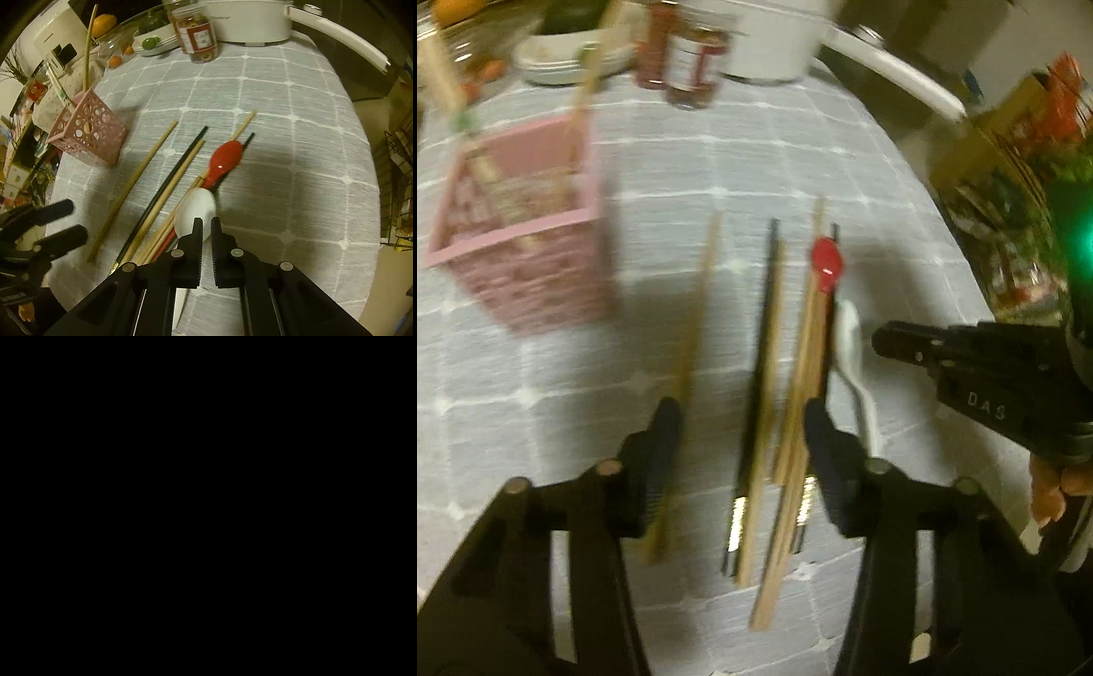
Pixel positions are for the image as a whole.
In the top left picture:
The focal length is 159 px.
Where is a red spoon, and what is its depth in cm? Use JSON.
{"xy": [225, 160], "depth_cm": 15.8}
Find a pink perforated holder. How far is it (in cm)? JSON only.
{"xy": [87, 135], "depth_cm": 14.5}
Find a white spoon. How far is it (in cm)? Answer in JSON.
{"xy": [196, 209], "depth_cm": 14.4}
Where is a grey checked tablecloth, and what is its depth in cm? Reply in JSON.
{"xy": [284, 129], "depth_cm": 16.4}
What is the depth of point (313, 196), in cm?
13.5
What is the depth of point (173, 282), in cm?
6.5
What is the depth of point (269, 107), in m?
0.177
